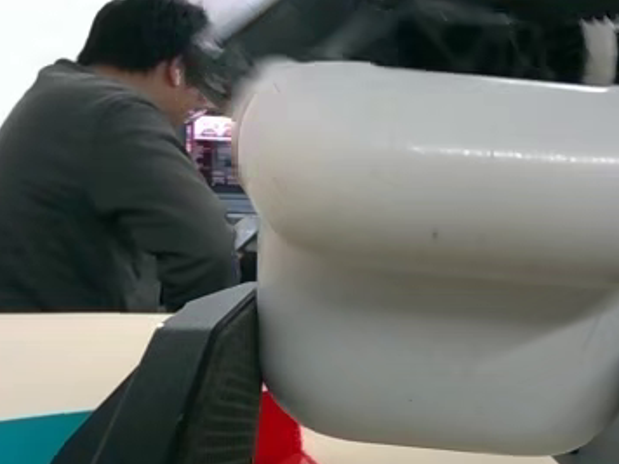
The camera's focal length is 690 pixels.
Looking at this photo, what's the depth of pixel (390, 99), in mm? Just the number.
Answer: 77
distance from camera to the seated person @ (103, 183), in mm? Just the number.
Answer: 941
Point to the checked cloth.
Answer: Not in this picture
